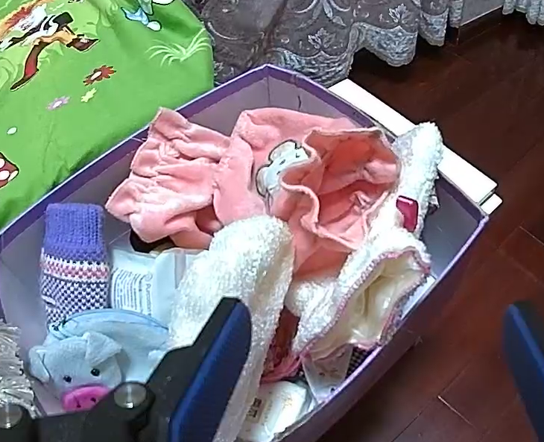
Relative to the camera, the spot at pixel (x=494, y=393) sits at a depth of 31.0 inches.
Relative to the camera, the spot at pixel (x=146, y=68) sits at a depth of 17.1 inches.
The spot at pixel (x=383, y=215) sits 10.0 inches from the camera.
Seen from the camera, the spot at pixel (x=440, y=422) lies at a depth of 30.6 inches.
The depth of the spot at pixel (x=77, y=399) is 10.9 inches.
Looking at the spot at pixel (x=92, y=198) and the spot at pixel (x=513, y=4), what sits nearer the lens is the spot at pixel (x=92, y=198).
